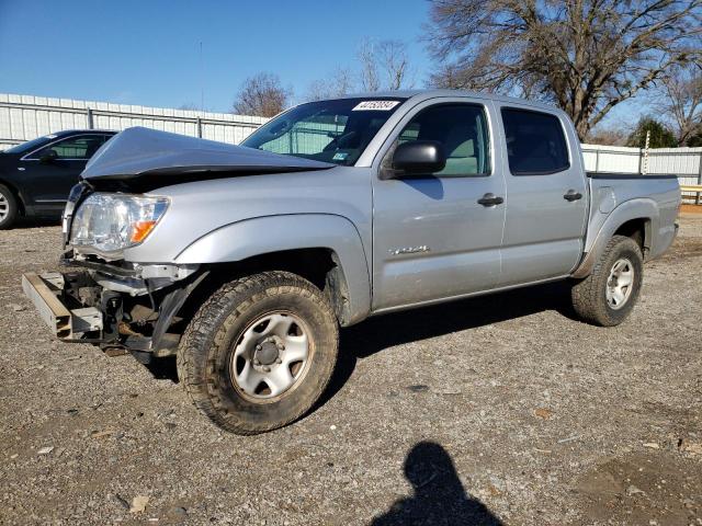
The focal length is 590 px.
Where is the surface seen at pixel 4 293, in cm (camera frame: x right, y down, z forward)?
(-346, 30, 587)

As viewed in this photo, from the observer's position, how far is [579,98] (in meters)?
28.8

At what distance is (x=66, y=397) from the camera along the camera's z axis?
359 centimetres

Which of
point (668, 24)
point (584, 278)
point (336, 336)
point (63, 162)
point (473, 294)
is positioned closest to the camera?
point (336, 336)

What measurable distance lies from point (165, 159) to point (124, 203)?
30 cm

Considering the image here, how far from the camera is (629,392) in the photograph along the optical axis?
3.89 meters

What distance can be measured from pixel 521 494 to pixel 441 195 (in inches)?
72.2

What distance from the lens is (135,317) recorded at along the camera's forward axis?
3146 mm

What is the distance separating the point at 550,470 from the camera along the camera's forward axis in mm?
2904

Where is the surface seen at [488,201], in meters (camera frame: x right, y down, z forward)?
(0.94, -0.42, 4.00)

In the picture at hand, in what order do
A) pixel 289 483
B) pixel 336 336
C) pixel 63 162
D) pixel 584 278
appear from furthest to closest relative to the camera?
pixel 63 162, pixel 584 278, pixel 336 336, pixel 289 483

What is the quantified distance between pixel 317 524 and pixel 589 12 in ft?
94.6

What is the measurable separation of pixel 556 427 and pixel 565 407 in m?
0.32

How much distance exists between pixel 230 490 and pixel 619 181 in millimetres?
4115

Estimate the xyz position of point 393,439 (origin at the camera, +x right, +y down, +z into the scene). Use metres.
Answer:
(0.23, 0.95, 3.15)

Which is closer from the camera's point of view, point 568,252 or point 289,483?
point 289,483

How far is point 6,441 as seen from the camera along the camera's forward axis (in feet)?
9.96

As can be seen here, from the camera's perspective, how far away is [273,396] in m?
3.16

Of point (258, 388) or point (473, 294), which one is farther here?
point (473, 294)

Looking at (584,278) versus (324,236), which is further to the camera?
(584,278)

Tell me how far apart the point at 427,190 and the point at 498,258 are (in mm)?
866

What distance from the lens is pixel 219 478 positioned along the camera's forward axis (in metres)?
2.76

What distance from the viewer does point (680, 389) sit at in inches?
156
